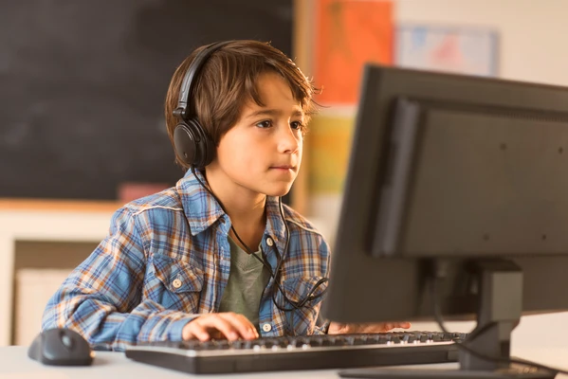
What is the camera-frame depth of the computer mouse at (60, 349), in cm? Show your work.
Opposite edges: (28, 348), (91, 349)
Real size parallel to the image plane ≈ 8.0 cm
Size in the image = √((91 − 28)² + (349 − 348)²) = 63 px
Focal length ≈ 1710 px
Distance from the camera = focal length × real size / size in the image = 1710 × 8.0 / 63 = 217.1 cm
